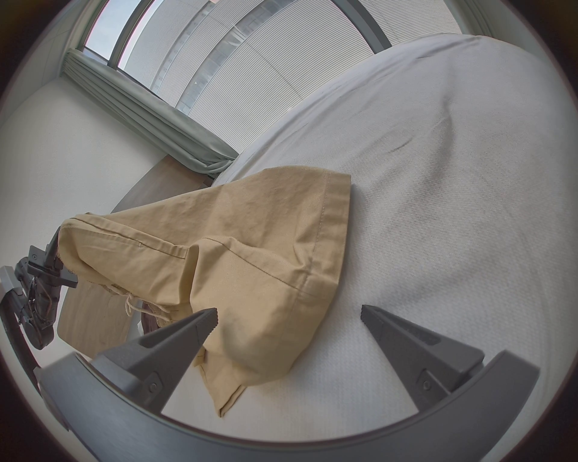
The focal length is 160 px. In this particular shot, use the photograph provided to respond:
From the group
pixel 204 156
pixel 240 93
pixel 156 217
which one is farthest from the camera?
pixel 204 156

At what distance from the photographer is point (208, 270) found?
0.421ft

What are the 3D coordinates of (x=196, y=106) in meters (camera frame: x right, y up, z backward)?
(-0.705, 0.956, -0.885)

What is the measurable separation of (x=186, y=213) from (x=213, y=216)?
4.9 cm

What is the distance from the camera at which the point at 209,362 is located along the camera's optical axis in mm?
140

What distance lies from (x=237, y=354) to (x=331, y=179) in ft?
0.464

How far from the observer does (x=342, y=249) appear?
9.8 cm

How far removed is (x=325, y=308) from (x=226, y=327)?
2.56 inches

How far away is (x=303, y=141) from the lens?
28.7 cm

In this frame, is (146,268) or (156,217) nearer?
(146,268)

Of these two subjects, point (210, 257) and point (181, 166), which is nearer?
point (210, 257)

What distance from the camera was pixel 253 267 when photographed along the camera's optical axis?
0.370 ft

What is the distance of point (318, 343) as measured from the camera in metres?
0.087

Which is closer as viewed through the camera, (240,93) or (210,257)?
(210,257)

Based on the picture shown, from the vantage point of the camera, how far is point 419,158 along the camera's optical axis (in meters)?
0.096

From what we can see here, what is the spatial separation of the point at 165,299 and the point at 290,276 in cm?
15.8

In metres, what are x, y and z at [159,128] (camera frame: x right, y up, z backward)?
(-0.971, 0.772, -0.826)

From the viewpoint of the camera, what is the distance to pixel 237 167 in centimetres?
76.0

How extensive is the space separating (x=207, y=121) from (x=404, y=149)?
4.571 feet

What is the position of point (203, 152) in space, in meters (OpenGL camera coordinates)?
(-0.660, 0.613, -1.045)

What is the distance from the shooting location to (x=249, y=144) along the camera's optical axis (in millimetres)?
1136

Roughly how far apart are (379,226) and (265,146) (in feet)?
1.681

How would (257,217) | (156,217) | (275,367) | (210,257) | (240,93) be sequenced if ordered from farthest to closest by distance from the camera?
(240,93) → (156,217) → (257,217) → (210,257) → (275,367)
